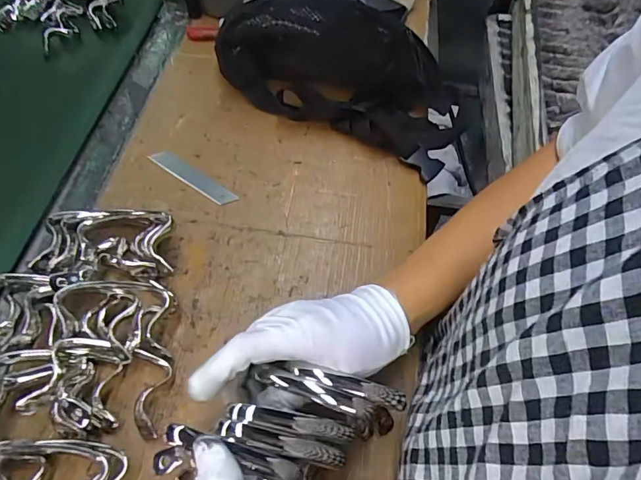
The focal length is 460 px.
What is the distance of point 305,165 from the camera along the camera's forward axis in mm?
475

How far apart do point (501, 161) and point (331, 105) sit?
38.7 cm

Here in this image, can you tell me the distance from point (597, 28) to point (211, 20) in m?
0.687

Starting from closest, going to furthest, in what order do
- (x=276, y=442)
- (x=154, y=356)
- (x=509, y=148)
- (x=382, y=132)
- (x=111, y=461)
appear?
(x=276, y=442)
(x=111, y=461)
(x=154, y=356)
(x=382, y=132)
(x=509, y=148)

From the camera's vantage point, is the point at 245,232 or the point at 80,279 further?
the point at 245,232

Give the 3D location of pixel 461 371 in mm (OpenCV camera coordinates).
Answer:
(79, 73, 253)

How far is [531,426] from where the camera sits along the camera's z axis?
0.594ft

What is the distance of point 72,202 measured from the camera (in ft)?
1.441

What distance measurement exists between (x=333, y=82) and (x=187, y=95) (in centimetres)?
16.9

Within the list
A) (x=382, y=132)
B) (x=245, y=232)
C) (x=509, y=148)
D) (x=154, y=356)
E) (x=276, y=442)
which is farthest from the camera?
(x=509, y=148)

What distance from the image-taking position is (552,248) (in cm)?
20.2

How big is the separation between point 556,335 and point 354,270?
24.4 centimetres

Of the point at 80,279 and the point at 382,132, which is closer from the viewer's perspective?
the point at 80,279

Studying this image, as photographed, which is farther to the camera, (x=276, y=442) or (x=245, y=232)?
(x=245, y=232)

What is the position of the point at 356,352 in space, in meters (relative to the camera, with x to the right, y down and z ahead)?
(0.024, 0.074, 0.301)

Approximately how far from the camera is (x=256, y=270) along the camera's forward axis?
40.6 cm

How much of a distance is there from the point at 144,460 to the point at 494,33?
0.939m

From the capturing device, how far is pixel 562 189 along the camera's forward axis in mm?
218

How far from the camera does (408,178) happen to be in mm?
472

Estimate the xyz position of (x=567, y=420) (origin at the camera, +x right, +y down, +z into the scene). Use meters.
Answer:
(0.091, 0.067, 0.167)

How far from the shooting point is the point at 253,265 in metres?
0.409

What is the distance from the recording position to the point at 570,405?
6.62 inches

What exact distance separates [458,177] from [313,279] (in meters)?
0.533
